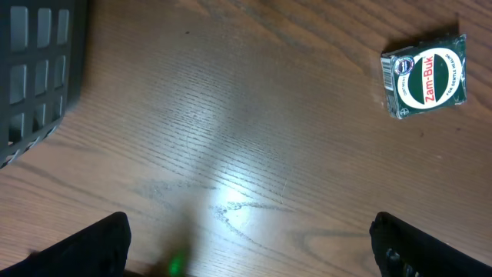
- Is the small barcode to your left, gripper-wise? Reply YES or NO.
- NO.
- Along the gripper's forward direction, how far do the fingertips have left to the small barcode?
- Approximately 17.4 centimeters.
- Where is the small barcode vertically relative to where my hand is pointing, in the wrist camera image?
- Up: 3.5 centimeters.
